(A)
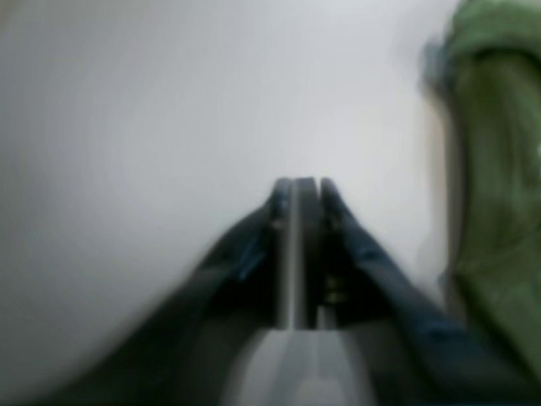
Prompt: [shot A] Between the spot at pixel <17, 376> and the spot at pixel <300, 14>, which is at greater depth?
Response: spot at pixel <300, 14>

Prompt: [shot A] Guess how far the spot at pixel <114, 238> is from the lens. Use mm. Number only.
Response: 192

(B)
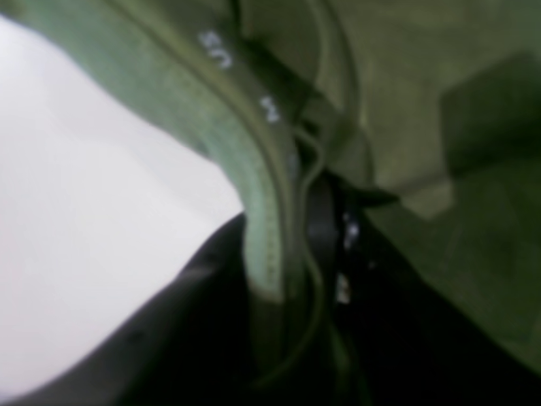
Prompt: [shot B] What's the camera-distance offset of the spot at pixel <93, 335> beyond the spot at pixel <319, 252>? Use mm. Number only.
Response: 136

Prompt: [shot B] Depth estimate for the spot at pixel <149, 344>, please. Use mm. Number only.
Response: 60

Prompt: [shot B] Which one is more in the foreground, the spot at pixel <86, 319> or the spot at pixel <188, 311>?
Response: spot at pixel <188, 311>

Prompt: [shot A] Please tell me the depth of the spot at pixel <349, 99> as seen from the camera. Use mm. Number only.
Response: 233

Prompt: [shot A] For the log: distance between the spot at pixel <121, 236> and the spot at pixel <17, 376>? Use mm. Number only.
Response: 78

